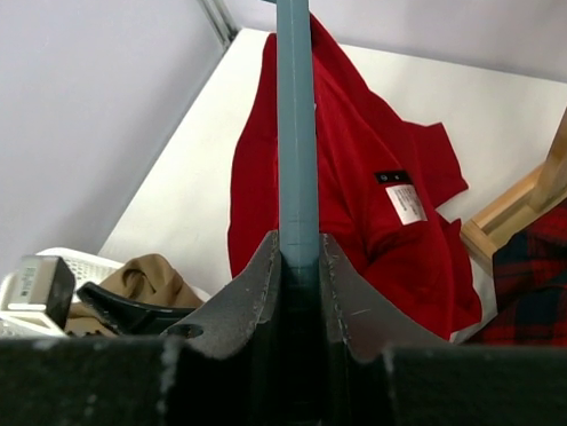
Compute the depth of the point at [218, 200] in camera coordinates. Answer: about 72.0 cm
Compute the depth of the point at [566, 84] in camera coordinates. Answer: about 56.7 cm
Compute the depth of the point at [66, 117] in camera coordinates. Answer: about 65.1 cm
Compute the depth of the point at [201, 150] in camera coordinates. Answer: about 79.4 cm
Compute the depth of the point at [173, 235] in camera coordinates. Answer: about 71.1 cm
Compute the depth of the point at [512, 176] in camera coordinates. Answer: about 56.8 cm
